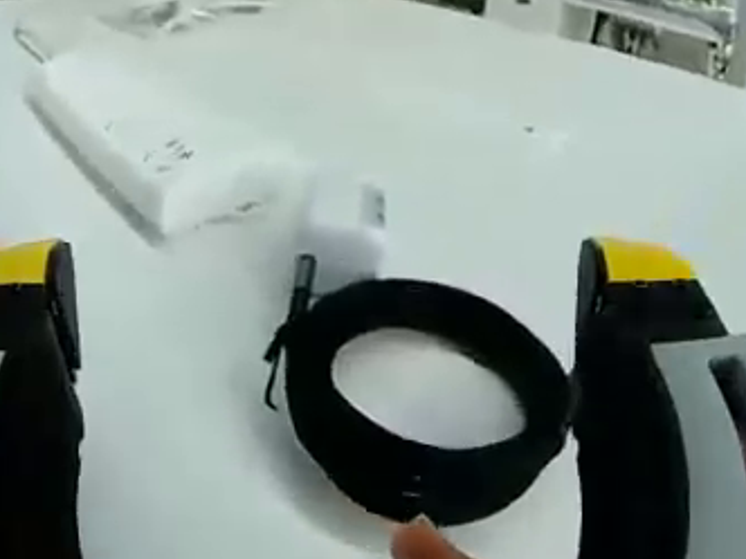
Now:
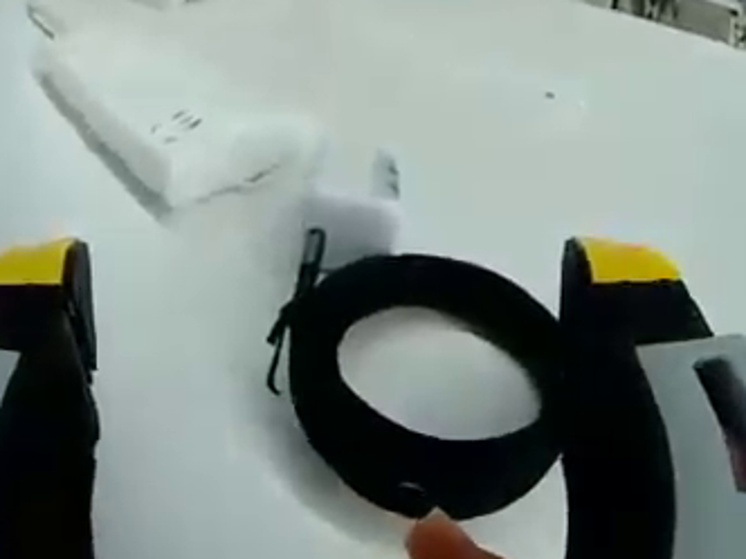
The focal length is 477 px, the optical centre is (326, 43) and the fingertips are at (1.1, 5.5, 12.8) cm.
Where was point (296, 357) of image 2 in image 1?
[292, 374]
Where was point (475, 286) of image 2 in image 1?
[462, 309]
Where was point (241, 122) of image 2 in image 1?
[231, 153]
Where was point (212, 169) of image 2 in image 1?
[204, 198]
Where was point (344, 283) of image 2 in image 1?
[336, 306]
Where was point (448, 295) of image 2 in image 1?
[436, 318]
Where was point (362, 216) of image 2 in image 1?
[351, 243]
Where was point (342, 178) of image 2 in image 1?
[331, 208]
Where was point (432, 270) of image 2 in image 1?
[421, 294]
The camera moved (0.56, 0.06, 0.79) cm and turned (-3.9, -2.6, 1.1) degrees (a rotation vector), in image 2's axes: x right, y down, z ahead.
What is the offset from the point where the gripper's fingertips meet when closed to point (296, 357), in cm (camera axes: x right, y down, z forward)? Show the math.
Same point in image 1: (292, 374)
Lens distortion: too large to triangulate
Estimated depth ≈ 10.6 cm
Right of the camera ≈ -0.8 cm
Down from the camera ≈ 8.3 cm
Offset = (right, down, depth) - fingertips = (-0.8, 8.3, 10.6) - (1.1, 5.5, 12.8) = (-1.9, 2.8, -2.2) cm
Between the fingers? no
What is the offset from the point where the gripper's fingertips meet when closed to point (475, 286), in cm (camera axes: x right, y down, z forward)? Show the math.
Same point in image 1: (462, 309)
Lens distortion: too large to triangulate
Estimated depth ≈ 14.3 cm
Right of the camera ≈ 5.1 cm
Down from the camera ≈ 8.4 cm
Offset = (right, down, depth) - fingertips = (5.1, 8.4, 14.3) - (1.1, 5.5, 12.8) = (4.0, 2.9, 1.5) cm
Between the fingers? no
